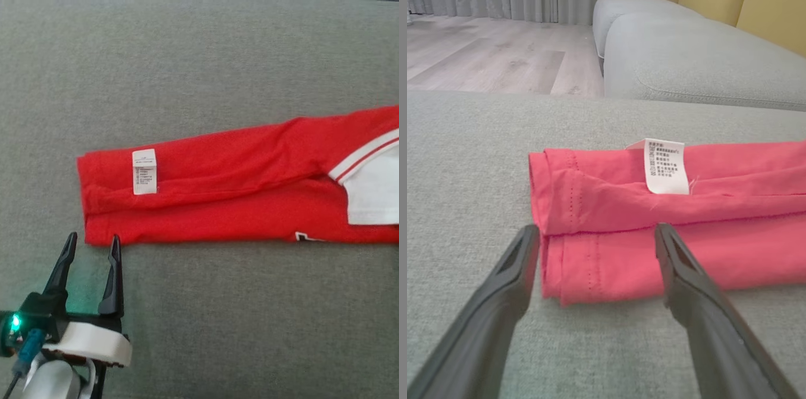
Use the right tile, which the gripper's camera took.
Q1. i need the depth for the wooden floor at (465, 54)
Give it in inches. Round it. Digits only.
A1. 73

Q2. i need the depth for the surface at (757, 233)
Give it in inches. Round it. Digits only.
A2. 7

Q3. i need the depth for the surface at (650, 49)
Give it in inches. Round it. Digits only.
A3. 28

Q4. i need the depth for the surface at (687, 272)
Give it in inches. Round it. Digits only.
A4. 3

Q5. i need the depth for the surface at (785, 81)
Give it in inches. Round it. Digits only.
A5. 23

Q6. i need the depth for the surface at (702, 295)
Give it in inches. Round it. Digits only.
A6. 3

